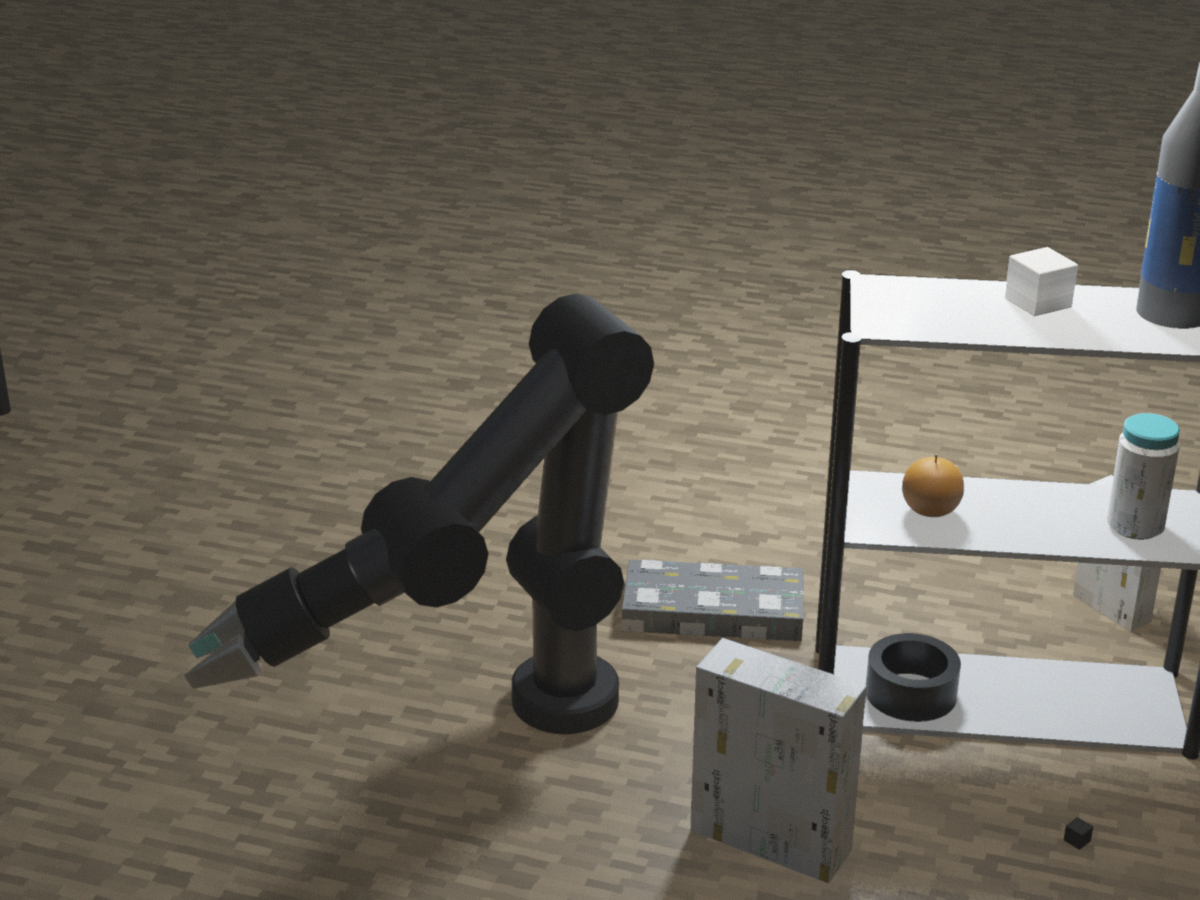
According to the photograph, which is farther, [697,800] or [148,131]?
[148,131]

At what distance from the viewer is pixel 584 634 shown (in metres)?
2.12

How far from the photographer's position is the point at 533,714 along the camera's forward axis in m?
2.15

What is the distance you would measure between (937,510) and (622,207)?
1548 mm

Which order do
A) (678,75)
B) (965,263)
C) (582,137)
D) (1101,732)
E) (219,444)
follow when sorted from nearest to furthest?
(1101,732)
(219,444)
(965,263)
(582,137)
(678,75)

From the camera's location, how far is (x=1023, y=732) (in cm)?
215.1

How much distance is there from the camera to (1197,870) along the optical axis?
196.8 cm

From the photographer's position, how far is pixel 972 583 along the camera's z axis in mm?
2425

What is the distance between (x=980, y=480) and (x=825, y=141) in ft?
5.74

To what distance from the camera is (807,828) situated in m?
1.93

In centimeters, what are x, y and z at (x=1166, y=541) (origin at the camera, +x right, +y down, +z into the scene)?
(60.5, 9.8, 204.6)

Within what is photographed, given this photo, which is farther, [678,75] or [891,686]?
[678,75]

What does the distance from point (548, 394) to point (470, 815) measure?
463mm

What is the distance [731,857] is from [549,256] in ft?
5.02

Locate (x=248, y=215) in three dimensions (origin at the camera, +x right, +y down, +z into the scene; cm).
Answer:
(-63.2, -42.2, 344.7)

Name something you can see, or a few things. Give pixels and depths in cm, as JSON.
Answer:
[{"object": "block", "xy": [1078, 833], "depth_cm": 198.7}, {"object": "cube", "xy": [1041, 281], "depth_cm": 194.6}]

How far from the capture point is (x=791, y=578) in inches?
93.42

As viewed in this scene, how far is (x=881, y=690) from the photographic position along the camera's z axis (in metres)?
2.17
